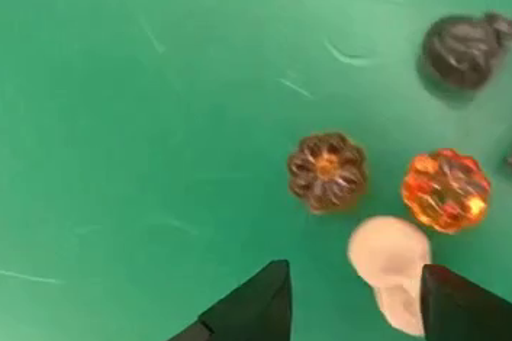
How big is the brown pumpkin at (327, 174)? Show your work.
Actual span ≈ 2.0 cm
Opposite edges: (324, 134), (330, 212)
Span in the image = √((330 - 324)² + (212 - 134)²) = 78 px
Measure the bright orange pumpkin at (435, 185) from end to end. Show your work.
Actual span ≈ 2.1 cm
Opposite edges: (407, 172), (486, 208)
Span in the image = √((486 - 407)² + (208 - 172)²) = 87 px
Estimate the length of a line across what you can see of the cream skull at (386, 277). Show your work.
Actual span ≈ 2.5 cm
Opposite edges: (382, 313), (394, 216)
Span in the image = √((394 - 382)² + (313 - 216)²) = 98 px
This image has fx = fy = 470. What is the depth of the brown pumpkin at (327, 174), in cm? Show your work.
Distance = focal length · actual span / span in the image = 470 · 2.0 / 78 = 12.1 cm
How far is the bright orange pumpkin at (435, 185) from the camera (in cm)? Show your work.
Distance = focal length · actual span / span in the image = 470 · 2.1 / 87 = 11.3 cm
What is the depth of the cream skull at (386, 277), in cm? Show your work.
Distance = focal length · actual span / span in the image = 470 · 2.5 / 98 = 12.0 cm
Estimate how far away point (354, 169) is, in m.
0.117
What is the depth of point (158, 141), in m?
0.130
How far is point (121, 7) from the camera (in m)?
0.131
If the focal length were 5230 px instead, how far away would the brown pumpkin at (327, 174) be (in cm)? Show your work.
Distance = focal length · actual span / span in the image = 5230 · 2.0 / 78 = 134.1 cm
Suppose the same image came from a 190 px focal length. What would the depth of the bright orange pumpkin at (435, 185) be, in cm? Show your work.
Distance = focal length · actual span / span in the image = 190 · 2.1 / 87 = 4.6 cm
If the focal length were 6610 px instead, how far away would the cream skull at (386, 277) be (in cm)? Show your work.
Distance = focal length · actual span / span in the image = 6610 · 2.5 / 98 = 168.6 cm
